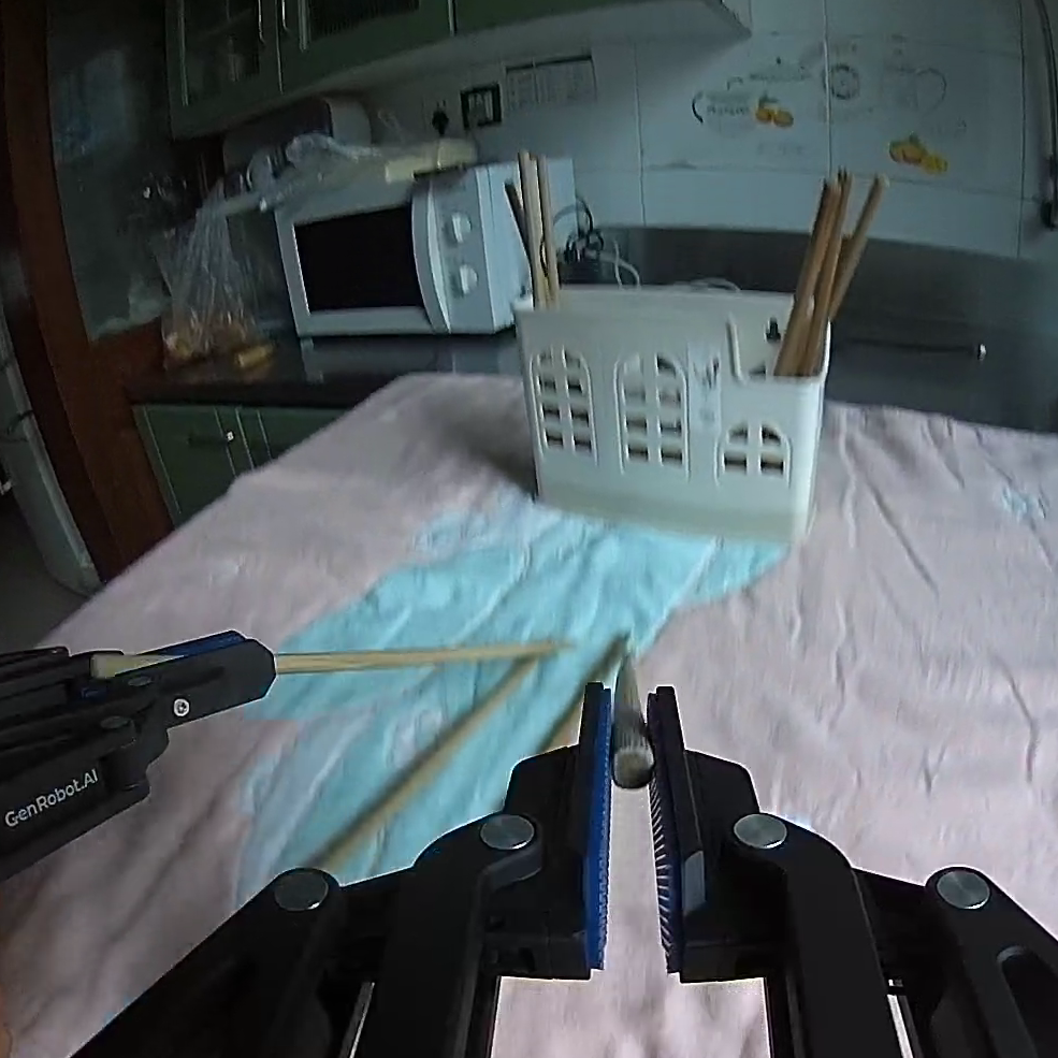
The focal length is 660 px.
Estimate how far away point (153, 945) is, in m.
0.186
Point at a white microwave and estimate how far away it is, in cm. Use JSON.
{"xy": [428, 252], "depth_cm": 84.4}
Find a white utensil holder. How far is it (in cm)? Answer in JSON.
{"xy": [661, 411], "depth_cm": 38.9}
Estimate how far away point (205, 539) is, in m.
0.456
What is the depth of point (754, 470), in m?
0.390
